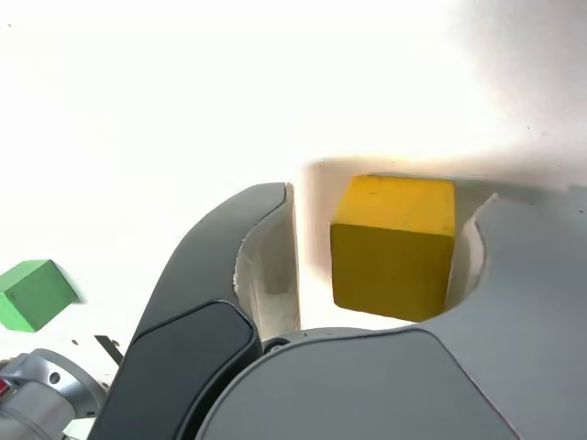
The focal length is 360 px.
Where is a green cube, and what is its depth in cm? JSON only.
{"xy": [35, 294], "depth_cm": 27.0}
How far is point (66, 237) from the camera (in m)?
0.260
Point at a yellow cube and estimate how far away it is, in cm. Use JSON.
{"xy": [395, 242], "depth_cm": 11.3}
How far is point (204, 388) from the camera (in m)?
0.060
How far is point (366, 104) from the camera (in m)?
0.137
